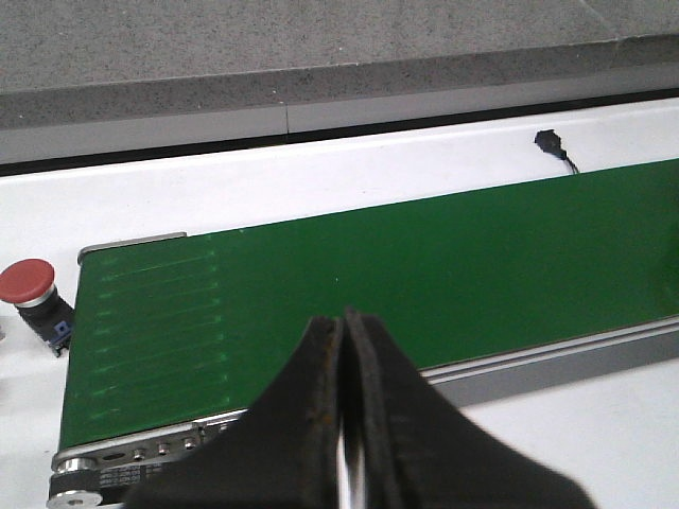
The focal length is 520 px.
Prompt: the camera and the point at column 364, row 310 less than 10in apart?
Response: No.

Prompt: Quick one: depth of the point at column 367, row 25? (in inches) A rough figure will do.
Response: 23in.

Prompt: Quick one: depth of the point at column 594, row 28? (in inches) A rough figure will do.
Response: 23in.

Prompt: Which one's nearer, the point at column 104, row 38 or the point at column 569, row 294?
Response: The point at column 569, row 294.

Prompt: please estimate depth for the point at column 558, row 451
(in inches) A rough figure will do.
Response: 14in.

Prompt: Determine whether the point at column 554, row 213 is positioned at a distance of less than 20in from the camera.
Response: Yes.

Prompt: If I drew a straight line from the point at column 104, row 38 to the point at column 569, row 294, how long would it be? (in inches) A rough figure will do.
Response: 20in.

